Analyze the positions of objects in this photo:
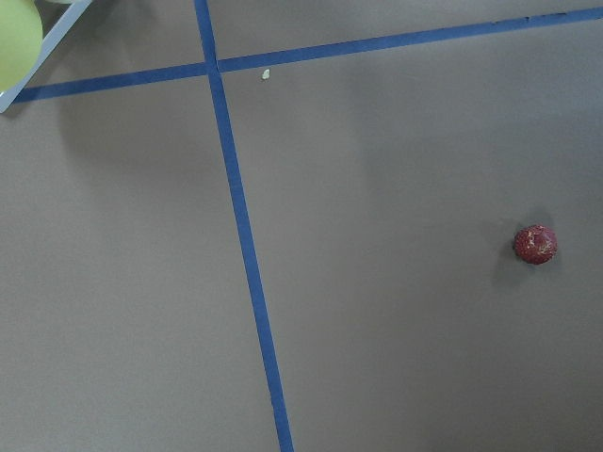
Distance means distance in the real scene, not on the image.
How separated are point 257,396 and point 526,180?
27.6cm

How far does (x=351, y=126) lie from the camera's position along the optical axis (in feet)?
1.134

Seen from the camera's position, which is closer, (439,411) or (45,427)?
(45,427)

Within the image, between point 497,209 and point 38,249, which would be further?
point 497,209

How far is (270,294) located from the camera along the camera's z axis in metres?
0.334

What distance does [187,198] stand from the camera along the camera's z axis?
329 mm

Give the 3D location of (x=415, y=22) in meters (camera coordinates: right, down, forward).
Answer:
(0.091, -0.167, 0.355)

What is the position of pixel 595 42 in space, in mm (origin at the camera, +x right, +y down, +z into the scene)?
(252, -159, 372)

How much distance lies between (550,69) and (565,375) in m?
0.255

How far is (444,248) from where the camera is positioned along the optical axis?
0.351 meters

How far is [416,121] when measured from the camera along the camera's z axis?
1.154 feet

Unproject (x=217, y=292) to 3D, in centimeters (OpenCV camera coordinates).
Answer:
(-6.4, 4.8, 32.9)

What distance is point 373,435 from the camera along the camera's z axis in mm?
339

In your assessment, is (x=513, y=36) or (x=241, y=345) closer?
(x=241, y=345)

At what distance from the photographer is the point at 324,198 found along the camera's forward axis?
1.119ft

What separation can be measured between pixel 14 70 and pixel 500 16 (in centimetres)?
35.8

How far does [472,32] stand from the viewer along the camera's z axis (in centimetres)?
36.0

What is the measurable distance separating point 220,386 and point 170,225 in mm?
126

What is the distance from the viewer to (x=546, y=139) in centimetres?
36.4

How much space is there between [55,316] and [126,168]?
119 millimetres

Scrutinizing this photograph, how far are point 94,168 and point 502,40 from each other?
34.0 cm
